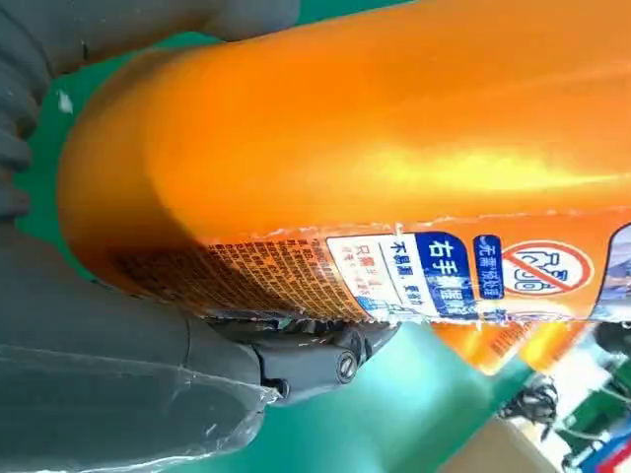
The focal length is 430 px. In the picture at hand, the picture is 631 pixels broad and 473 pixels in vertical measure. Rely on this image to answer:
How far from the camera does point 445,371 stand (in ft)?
1.567

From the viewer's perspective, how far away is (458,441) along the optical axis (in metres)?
0.655

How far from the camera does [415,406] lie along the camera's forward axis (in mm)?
487

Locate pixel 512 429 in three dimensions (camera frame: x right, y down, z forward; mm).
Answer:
(324, 317, 691)

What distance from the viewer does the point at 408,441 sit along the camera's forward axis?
53.8 centimetres

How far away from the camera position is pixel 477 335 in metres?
0.311

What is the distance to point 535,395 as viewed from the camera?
2.268 feet

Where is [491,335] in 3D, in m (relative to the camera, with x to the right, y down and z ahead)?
(0.130, 0.073, 0.313)

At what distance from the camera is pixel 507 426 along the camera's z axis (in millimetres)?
692

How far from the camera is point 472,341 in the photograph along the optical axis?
1.025 feet

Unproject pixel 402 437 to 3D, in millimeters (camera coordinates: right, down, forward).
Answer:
(107, 245, 516)

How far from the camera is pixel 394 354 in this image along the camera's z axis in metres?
0.392
